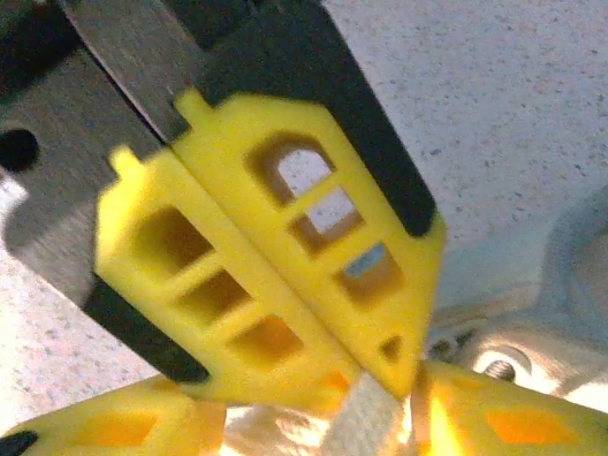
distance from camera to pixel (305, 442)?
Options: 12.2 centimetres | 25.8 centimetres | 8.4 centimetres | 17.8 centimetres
8.4 centimetres
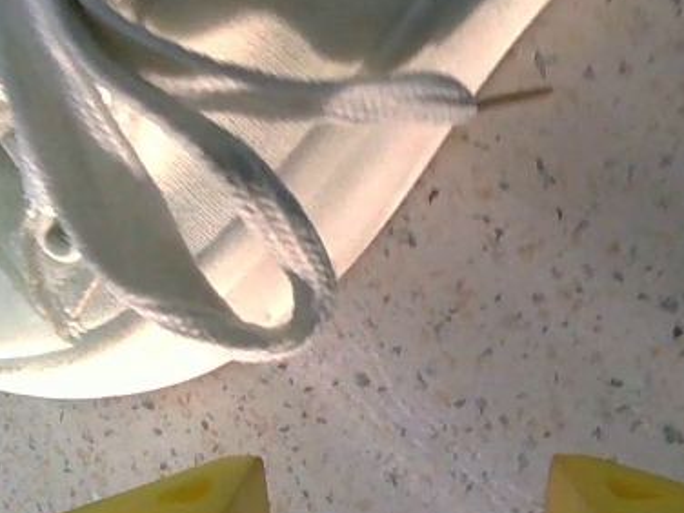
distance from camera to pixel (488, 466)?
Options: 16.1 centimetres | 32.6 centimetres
16.1 centimetres
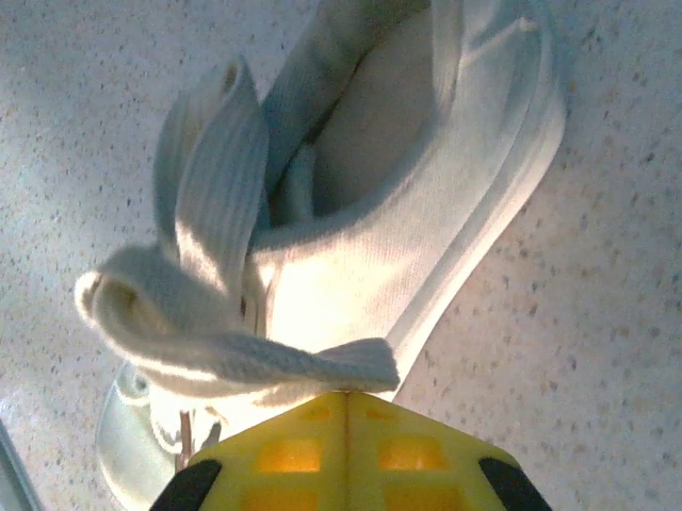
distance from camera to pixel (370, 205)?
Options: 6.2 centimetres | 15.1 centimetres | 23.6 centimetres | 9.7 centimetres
9.7 centimetres
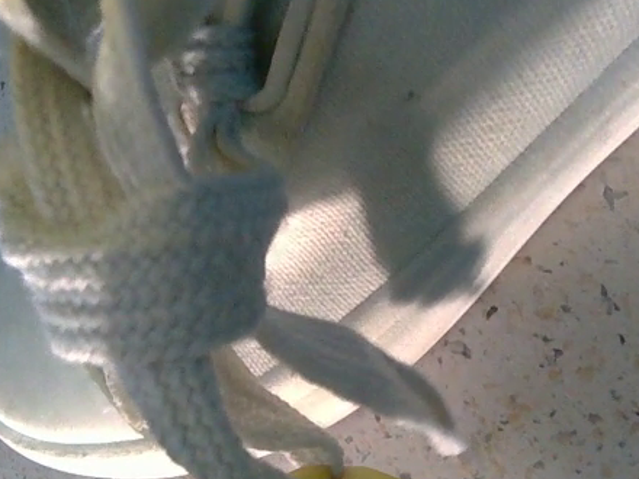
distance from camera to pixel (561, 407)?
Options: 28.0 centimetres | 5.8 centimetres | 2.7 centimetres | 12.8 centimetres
12.8 centimetres
